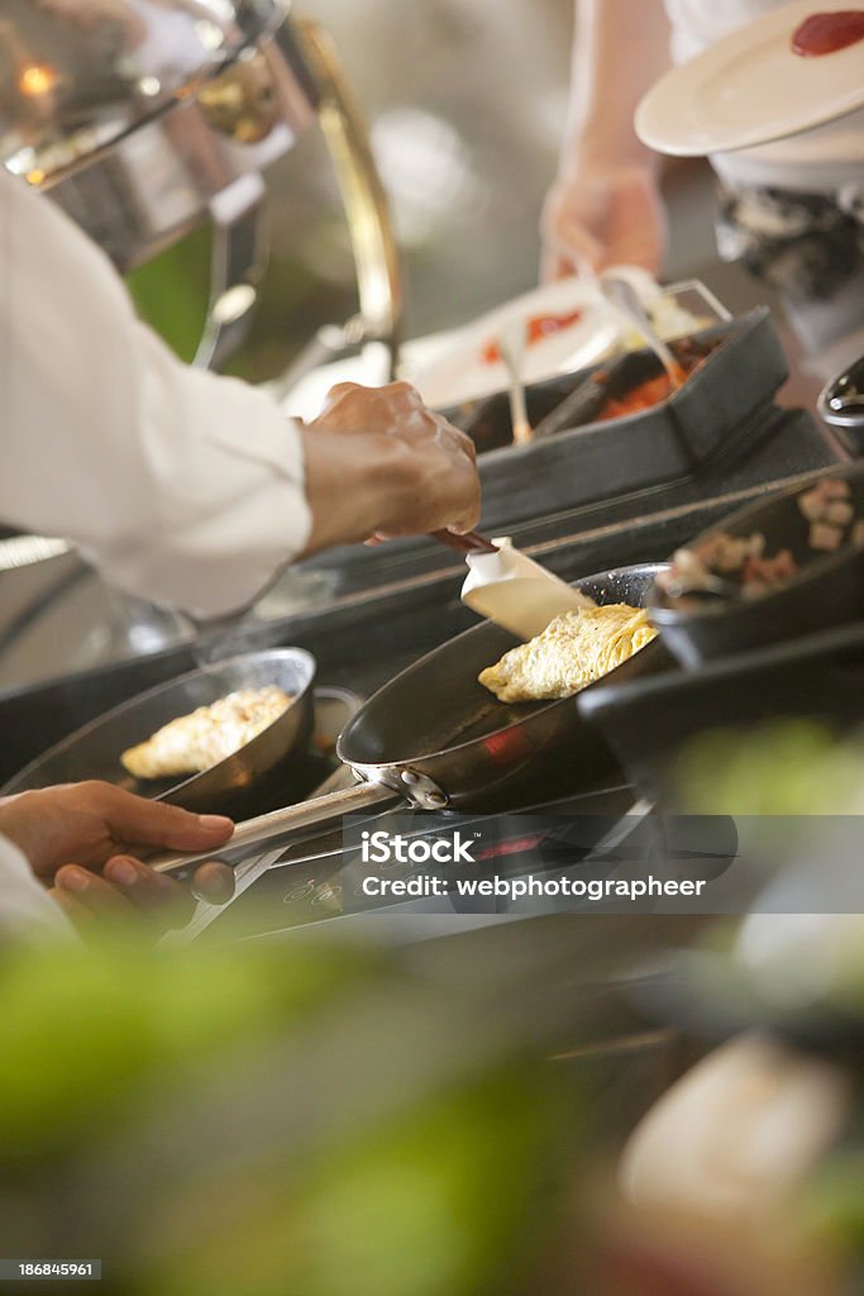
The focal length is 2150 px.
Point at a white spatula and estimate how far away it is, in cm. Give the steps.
Pixel: (511, 585)
Edge pixels: (434, 533), (558, 614)
Span in pixels = √((558 - 434)² + (614 - 533)²) = 148 px
Real span ≈ 10.2 cm
Distance from the camera = focal length · real span / span in pixels = 2150 · 10.2 / 148 = 148.2 cm
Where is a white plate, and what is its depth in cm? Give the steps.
Pixel: (562, 343)
Edge pixels: (401, 375), (705, 291)
Span in pixels = √((705 - 401)² + (375 - 291)²) = 315 px
Real span ≈ 31.9 cm
Distance from the camera = focal length · real span / span in pixels = 2150 · 31.9 / 315 = 217.7 cm
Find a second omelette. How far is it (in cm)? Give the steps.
Pixel: (569, 653)
Edge pixels: (490, 690), (647, 618)
Span in pixels = √((647 - 490)² + (690 - 618)²) = 173 px
Real span ≈ 11.4 cm
Distance from the camera = focal length · real span / span in pixels = 2150 · 11.4 / 173 = 141.7 cm
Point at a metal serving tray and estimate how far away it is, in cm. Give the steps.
Pixel: (629, 437)
Edge pixels: (483, 484), (787, 370)
Span in pixels = √((787 - 483)² + (484 - 370)²) = 325 px
Real span ≈ 26.5 cm
Distance from the camera = focal length · real span / span in pixels = 2150 · 26.5 / 325 = 175.3 cm
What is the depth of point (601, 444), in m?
1.738
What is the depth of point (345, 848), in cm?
141.7
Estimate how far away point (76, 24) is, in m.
2.145
